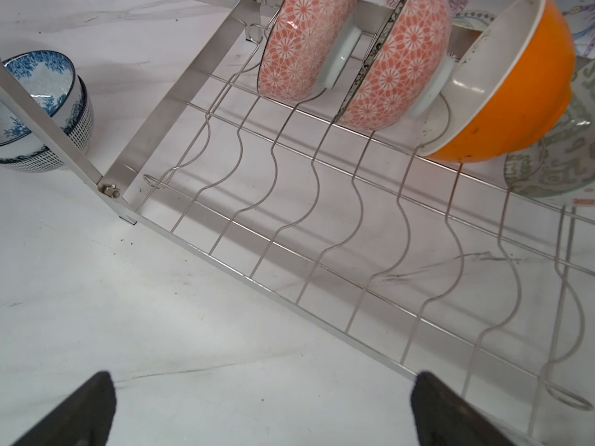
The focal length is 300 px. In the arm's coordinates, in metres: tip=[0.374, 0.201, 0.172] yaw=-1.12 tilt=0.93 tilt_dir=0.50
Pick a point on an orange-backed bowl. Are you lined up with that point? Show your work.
Orange-backed bowl: pixel (507, 93)
Where the gripper would land, going straight down: (277, 386)
Gap right in the picture ≈ 0.145 m
Gap up in the picture ≈ 0.148 m
Picture right, in the arm's axes = (cos(yaw), sin(yaw)) = (cos(-1.12), sin(-1.12)) = (0.436, -0.900)
Picture up, in the arm's axes = (-sin(yaw), cos(yaw)) = (0.900, 0.436)
Move = gap right × picture right + gap up × picture up = 0.145 × (0.436, -0.900) + 0.148 × (0.900, 0.436) = (0.196, -0.066) m
New position = tip + move = (0.374, 0.201) + (0.196, -0.066) = (0.570, 0.135) m
Distance to move = √(0.196² + (-0.066)²) = 0.207 m
Lined up (within 0.02 m)? 0.207 ≥ 0.02, so no
